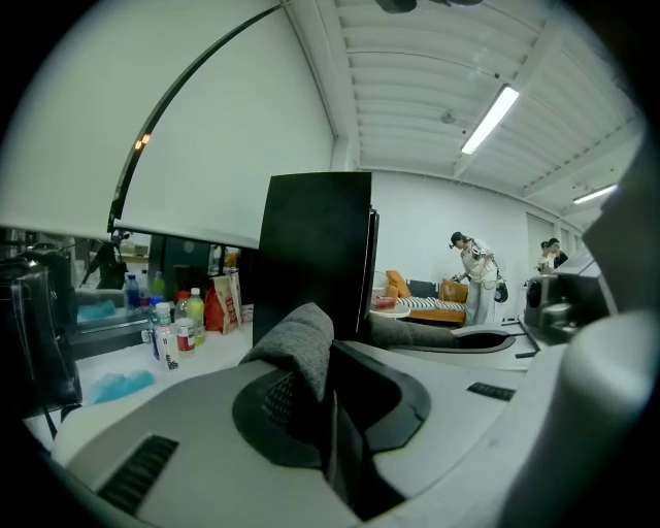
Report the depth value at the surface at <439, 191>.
242.8 centimeters

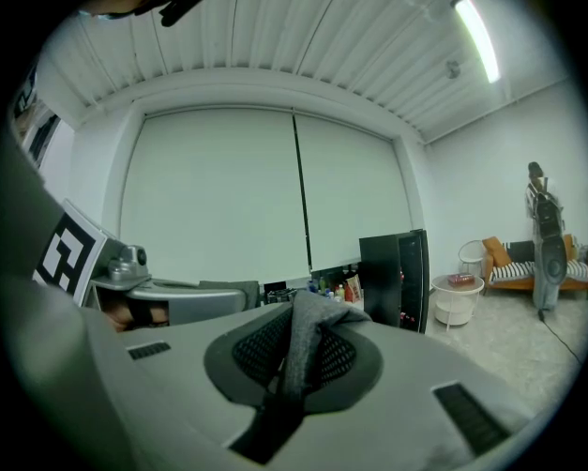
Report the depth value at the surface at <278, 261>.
115.7 centimeters

